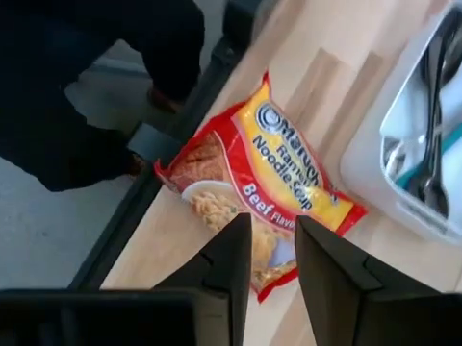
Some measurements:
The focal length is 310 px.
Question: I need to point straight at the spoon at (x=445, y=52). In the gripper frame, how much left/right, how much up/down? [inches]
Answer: 6.4 in to the right, then 2.4 in up

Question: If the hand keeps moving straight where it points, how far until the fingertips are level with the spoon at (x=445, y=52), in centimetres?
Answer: 19.6 cm

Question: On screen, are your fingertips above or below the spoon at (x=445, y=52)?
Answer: below

